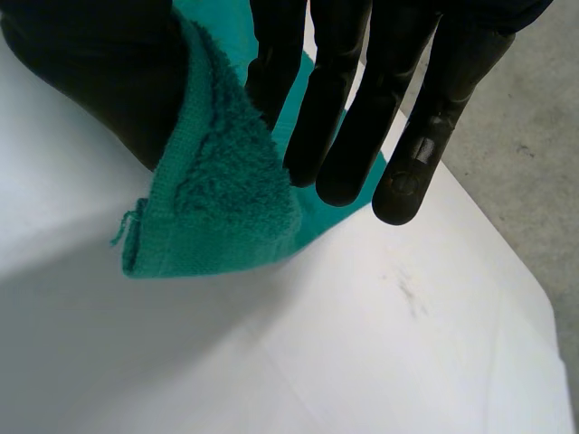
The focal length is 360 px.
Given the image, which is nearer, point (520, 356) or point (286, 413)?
point (286, 413)

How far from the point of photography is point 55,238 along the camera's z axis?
0.154 m

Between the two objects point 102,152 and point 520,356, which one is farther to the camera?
point 520,356

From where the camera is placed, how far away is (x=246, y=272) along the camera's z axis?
8.30 inches

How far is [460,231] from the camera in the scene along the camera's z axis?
1.573 ft

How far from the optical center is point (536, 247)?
1.927 ft

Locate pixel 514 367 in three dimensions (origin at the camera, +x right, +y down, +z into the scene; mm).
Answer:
(233, 157, 361)

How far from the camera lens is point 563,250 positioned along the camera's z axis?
56.8 centimetres

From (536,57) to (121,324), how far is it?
0.626m

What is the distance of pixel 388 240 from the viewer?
0.335m

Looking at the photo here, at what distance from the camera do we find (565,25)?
0.485 metres

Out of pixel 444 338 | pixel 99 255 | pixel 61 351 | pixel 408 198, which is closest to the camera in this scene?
pixel 408 198

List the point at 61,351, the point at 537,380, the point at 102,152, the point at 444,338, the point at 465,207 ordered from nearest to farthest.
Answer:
the point at 61,351 < the point at 102,152 < the point at 444,338 < the point at 537,380 < the point at 465,207

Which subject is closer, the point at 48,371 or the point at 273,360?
the point at 48,371

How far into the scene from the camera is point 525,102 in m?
0.536

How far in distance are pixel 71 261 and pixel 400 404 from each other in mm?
211

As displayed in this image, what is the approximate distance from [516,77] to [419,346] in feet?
1.536

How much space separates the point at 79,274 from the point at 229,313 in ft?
0.243

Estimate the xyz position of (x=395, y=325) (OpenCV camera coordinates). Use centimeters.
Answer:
(8.4, 8.5, 27.3)

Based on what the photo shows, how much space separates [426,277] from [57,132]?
319mm

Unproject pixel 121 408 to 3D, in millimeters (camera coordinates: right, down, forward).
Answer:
(-63, 75, 136)

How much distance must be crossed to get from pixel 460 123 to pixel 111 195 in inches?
22.66

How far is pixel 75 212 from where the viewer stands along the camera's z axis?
0.544ft
